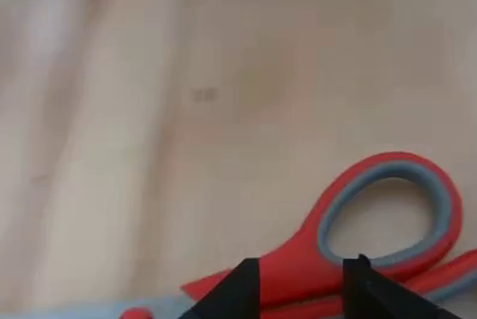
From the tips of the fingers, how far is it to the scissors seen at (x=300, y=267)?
Approximately 2 millimetres
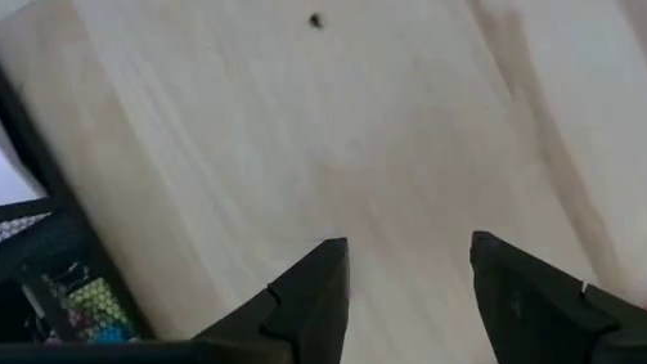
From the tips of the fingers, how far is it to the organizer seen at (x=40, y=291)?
Approximately 148 millimetres
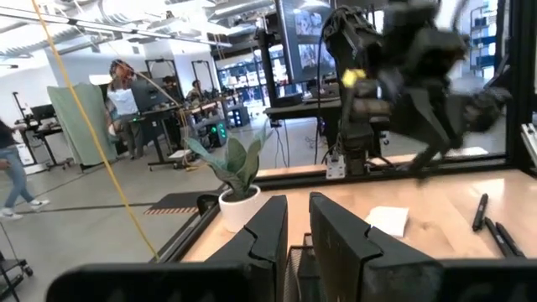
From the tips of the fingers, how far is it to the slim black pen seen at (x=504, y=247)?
Approximately 450 millimetres
